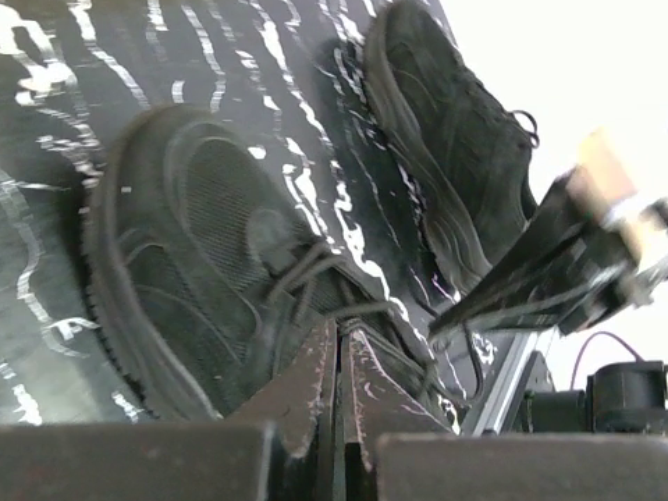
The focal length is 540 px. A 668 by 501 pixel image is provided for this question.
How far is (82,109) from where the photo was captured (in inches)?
10.58

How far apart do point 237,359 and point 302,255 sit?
0.178ft

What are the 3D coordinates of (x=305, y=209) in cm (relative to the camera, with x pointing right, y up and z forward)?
(-2.0, 2.8, 38.2)

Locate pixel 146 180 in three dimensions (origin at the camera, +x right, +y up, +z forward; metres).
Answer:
(-0.077, 0.029, 0.227)

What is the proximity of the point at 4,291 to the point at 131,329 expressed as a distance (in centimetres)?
5.1

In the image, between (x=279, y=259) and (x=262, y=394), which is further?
(x=279, y=259)

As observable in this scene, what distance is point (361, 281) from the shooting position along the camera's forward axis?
257mm

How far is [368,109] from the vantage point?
484 millimetres

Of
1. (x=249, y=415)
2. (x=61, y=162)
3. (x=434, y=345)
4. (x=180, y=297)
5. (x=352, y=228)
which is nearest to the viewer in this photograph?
(x=249, y=415)

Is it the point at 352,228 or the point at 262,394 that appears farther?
the point at 352,228

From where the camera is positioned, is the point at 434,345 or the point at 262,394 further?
the point at 434,345

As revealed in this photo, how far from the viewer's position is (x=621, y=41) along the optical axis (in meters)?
0.66

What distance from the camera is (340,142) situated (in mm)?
438

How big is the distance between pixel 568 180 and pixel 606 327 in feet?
2.10

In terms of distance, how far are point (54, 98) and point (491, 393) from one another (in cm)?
46.5

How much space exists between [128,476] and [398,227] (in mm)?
451

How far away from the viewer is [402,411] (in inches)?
3.45

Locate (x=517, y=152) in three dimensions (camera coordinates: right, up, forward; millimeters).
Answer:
(154, 82, 454)

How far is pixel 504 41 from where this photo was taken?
71.8cm

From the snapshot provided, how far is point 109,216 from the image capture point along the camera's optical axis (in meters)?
0.23

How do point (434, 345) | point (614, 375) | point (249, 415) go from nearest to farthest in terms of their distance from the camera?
point (249, 415), point (434, 345), point (614, 375)

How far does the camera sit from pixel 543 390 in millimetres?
632

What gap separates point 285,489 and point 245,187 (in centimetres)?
21.0
